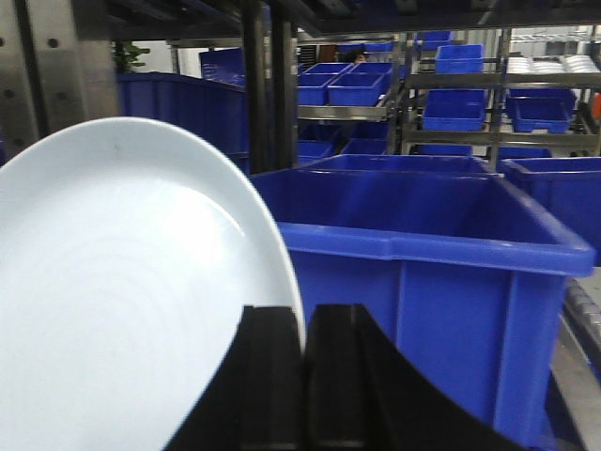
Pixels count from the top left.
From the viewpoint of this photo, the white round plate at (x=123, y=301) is 16.5 cm away.
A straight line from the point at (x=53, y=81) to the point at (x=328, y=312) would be 43.2 cm long.
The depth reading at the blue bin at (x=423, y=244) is 28.9 cm.
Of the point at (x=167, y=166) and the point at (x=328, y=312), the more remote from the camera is the point at (x=167, y=166).
